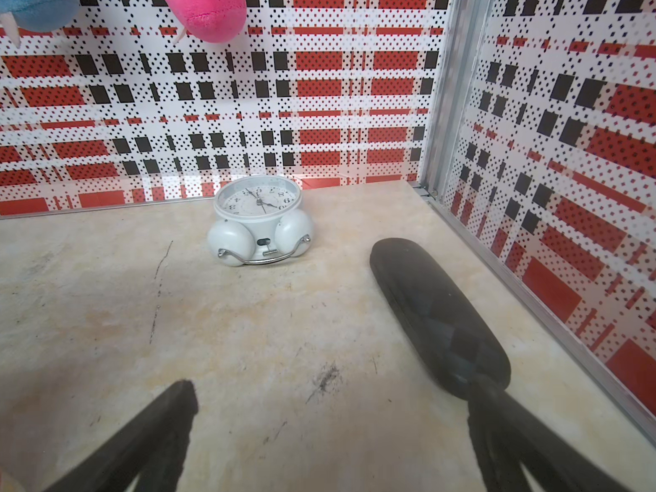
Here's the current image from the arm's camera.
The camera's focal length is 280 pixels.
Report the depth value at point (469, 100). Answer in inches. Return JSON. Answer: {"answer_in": 17.3}
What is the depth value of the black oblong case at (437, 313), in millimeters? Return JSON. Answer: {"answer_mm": 231}
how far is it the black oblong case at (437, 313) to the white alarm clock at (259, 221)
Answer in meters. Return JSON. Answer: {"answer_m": 0.193}
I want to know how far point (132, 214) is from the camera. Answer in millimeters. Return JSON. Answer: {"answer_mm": 407}
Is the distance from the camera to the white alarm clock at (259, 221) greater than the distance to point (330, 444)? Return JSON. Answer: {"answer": true}
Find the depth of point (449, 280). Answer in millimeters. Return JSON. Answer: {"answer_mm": 267}
